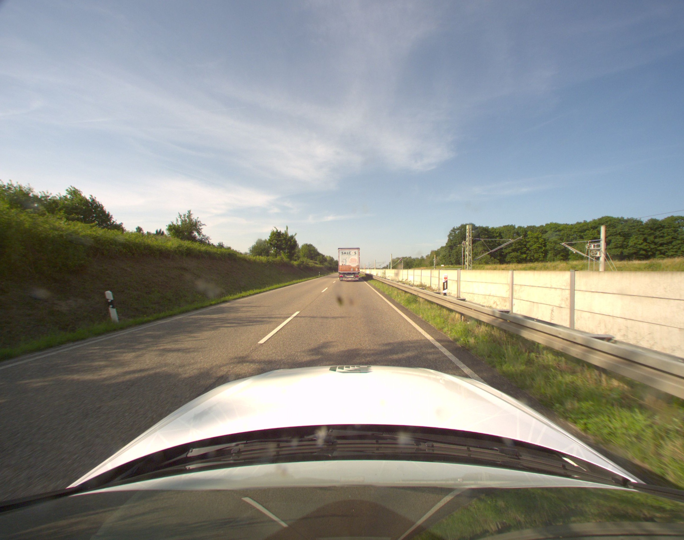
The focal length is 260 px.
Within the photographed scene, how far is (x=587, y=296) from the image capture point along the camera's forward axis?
12.7 metres

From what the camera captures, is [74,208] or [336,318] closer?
[336,318]

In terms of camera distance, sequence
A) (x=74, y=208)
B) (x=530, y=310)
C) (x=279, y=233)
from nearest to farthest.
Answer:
(x=530, y=310), (x=74, y=208), (x=279, y=233)

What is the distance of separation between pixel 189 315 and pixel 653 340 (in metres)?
17.2

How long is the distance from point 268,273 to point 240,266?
18.3ft

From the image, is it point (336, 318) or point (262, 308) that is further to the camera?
point (262, 308)

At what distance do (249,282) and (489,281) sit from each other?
2026 centimetres

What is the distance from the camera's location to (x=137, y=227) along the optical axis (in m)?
75.1

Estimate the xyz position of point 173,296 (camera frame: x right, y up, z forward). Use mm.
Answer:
(-8749, -1409, 12909)

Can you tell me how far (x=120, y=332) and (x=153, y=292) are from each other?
273 inches

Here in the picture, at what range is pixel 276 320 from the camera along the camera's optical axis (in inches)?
304

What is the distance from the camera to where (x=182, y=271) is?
53.9 ft

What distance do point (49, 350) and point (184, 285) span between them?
10.5 meters

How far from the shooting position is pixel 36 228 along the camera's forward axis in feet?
28.5

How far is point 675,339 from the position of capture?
362 inches

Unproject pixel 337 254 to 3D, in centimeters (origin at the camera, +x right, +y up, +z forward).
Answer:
(-103, 164, 2973)

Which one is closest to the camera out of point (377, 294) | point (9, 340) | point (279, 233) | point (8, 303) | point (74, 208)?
point (9, 340)

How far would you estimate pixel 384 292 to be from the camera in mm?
16260

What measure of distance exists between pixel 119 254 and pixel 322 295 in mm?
10795

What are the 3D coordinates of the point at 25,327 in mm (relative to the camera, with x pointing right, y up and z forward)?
(-8634, -1561, 6869)

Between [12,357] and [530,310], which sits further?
[530,310]

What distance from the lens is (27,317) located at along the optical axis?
23.4ft

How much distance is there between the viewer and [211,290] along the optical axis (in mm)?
16545
